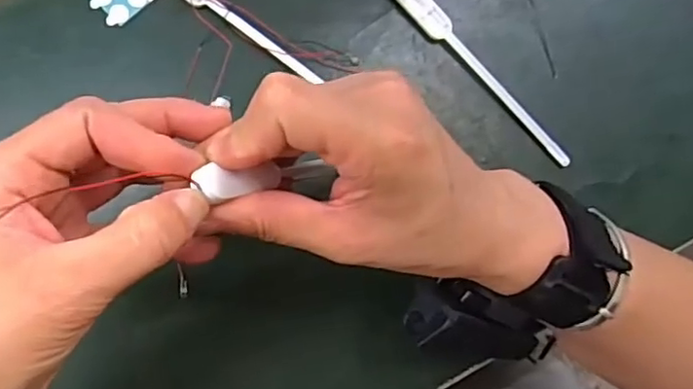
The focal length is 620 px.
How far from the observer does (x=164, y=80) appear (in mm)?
335

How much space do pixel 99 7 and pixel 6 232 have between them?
184mm

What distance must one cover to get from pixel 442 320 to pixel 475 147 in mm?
120

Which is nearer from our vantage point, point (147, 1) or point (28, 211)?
point (28, 211)

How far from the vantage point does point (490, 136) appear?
373 millimetres

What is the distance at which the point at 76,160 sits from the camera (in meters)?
0.207

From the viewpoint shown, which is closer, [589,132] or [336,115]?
[336,115]

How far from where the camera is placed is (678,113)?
15.52 inches

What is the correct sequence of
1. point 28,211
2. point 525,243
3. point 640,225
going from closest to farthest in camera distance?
point 28,211, point 525,243, point 640,225

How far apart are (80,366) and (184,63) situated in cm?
17.1

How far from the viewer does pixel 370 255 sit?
0.239 m

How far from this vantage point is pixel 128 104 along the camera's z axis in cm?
22.5

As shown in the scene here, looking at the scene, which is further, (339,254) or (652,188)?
(652,188)

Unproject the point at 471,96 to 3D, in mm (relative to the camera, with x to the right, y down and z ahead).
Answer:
(71, -57, 371)

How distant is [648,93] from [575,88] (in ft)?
0.158

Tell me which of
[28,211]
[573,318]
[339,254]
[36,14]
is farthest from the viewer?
[36,14]

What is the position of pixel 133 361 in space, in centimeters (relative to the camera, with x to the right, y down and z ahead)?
(-11.4, 8.9, 32.5)

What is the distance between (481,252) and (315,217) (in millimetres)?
68

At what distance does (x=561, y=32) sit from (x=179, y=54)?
0.736ft

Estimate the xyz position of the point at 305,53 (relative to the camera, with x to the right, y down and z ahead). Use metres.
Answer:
(-0.024, -0.080, 0.351)

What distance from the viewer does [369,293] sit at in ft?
1.142

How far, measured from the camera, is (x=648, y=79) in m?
0.394

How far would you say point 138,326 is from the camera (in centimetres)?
32.7
